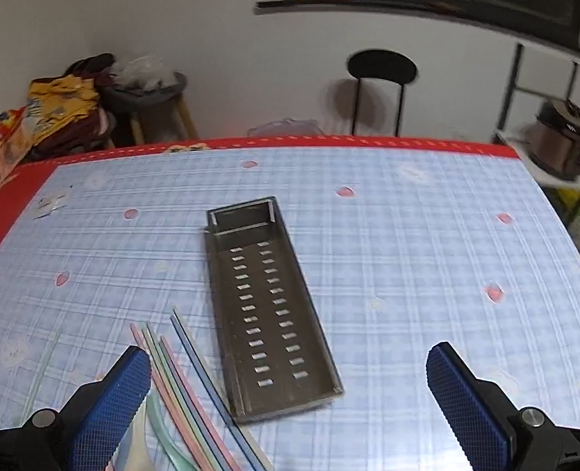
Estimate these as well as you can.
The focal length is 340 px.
How far back from the lens is the point at (442, 247)? In cm, please. Round it. Number only.
44
How far away from the viewer does the point at (134, 214) sit? In cm, please. Round it. Number only.
53
Looking at this photo, what's the depth of the point at (214, 393)? In cm, please. Round it. Number only.
32
please estimate depth for the point at (395, 462)
In cm, please. Round it. Number only.
26
Is it the case that the point at (561, 331) is closer to the camera than the point at (363, 445)?
no
Let me check the distance from the point at (442, 247) to the point at (395, 462). In cm, please. Round it. Number only.
29
